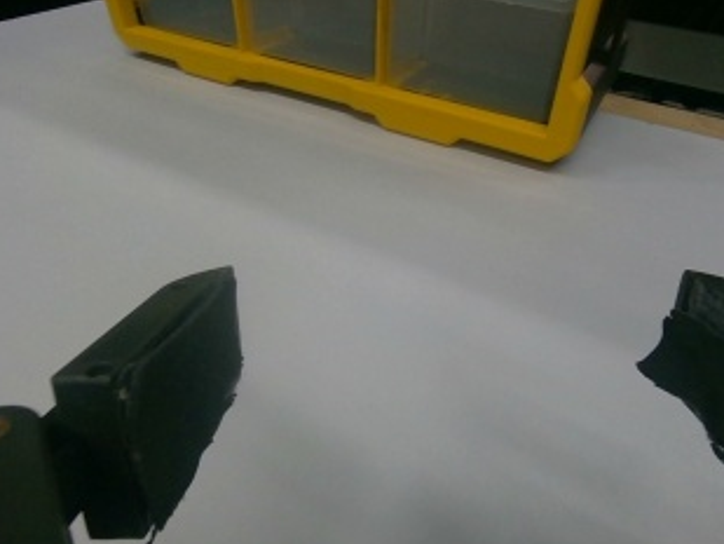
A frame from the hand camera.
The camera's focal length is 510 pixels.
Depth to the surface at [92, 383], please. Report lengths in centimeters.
Roughly 6.3 centimeters.

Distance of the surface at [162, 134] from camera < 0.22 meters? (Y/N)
N.

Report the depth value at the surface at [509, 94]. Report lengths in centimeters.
Roughly 30.3 centimeters.

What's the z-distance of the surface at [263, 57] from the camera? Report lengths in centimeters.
Roughly 38.8 centimeters.

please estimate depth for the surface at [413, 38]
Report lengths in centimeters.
Roughly 31.6 centimeters.

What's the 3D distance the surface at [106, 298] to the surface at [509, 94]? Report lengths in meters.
Roughly 0.245 meters.

